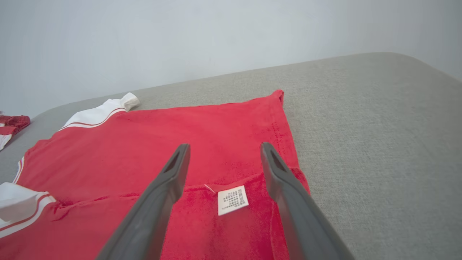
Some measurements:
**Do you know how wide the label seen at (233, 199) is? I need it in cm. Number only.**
2.9

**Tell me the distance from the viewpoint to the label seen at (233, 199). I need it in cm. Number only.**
16.8

